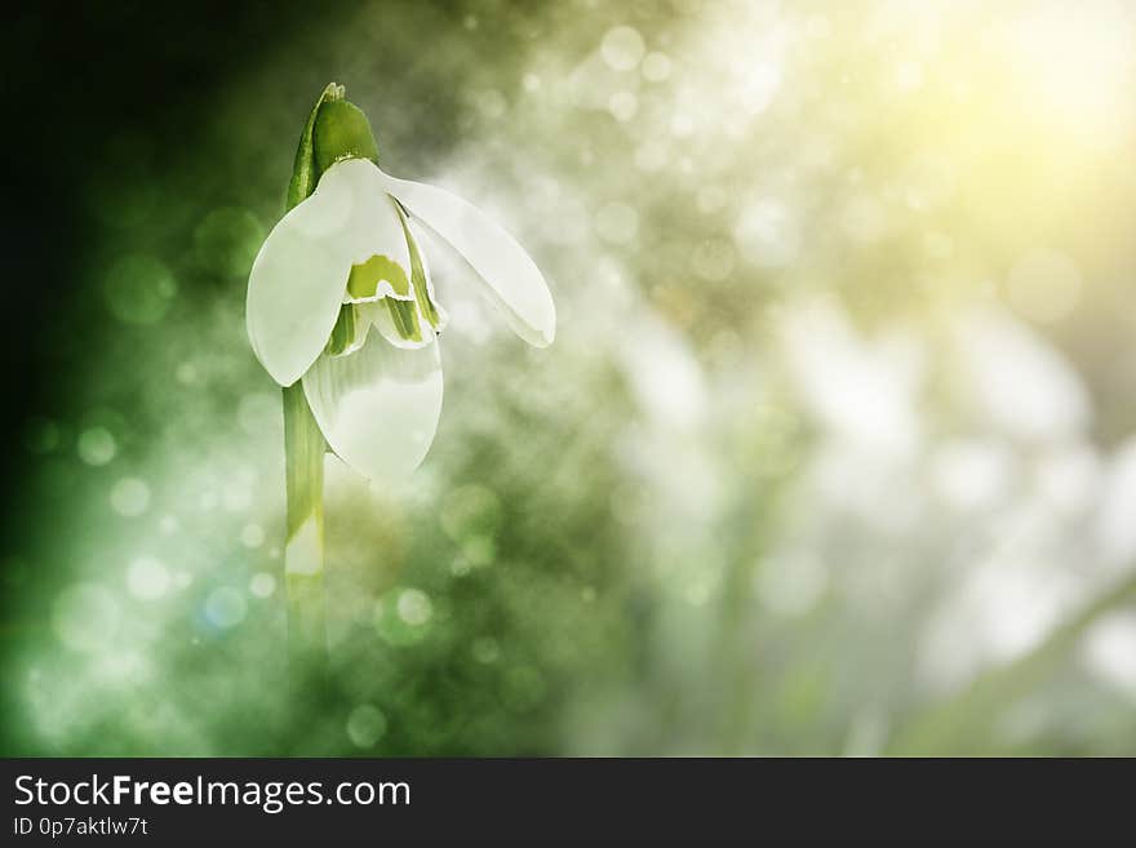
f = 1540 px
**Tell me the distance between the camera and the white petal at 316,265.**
10.5 cm

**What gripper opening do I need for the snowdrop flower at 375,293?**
2.1 cm

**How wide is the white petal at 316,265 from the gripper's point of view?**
1.0 cm

